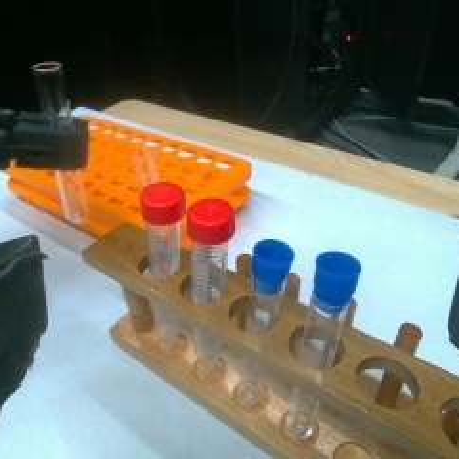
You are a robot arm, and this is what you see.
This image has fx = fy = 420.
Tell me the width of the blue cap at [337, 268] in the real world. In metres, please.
My estimate is 0.015 metres.
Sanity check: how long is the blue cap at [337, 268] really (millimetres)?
It's about 22 millimetres long.
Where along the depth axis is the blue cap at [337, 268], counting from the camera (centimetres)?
The camera is 15.4 centimetres from the blue cap at [337, 268].
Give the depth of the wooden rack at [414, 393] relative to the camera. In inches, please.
6.2 inches or so.
